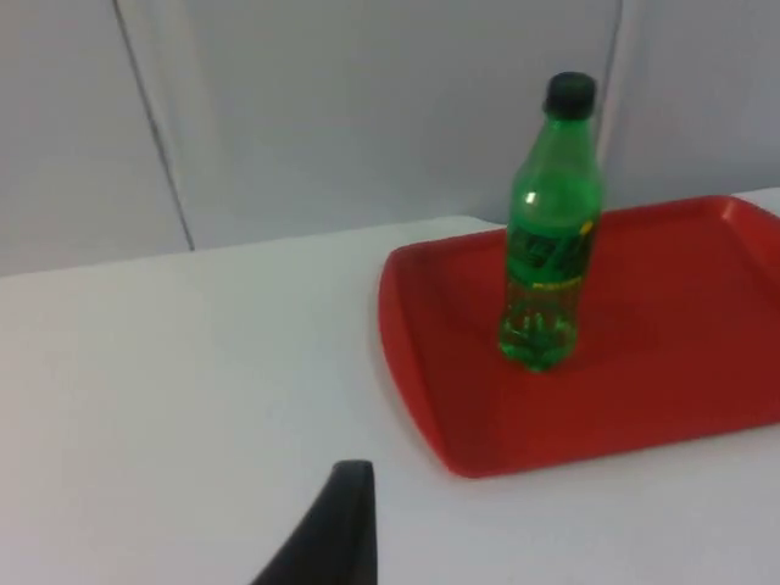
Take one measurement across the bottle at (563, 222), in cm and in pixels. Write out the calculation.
True size ≈ 5.6 cm
Edge pixels: (510, 216), (596, 226)
Apparent size = sqrt((596 - 510)^2 + (226 - 216)^2) = 87 px
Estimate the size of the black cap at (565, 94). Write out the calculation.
True size ≈ 2.7 cm
Edge pixels: (547, 92), (594, 99)
Apparent size = sqrt((594 - 547)^2 + (99 - 92)^2) = 48 px
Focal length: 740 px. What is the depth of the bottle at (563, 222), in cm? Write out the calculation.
Depth = focal length * true size / apparent size = 740 * 5.6 / 87 = 47.6 cm
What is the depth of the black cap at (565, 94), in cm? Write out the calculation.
Depth = focal length * true size / apparent size = 740 * 2.7 / 48 = 41.6 cm
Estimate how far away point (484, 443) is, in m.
0.55
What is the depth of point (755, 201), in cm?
75.3
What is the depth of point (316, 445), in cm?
56.3
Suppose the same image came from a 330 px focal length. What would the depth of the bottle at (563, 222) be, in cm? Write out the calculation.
Depth = focal length * true size / apparent size = 330 * 5.6 / 87 = 21.2 cm
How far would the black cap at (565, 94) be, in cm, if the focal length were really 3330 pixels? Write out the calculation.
Depth = focal length * true size / apparent size = 3330 * 2.7 / 48 = 187.3 cm
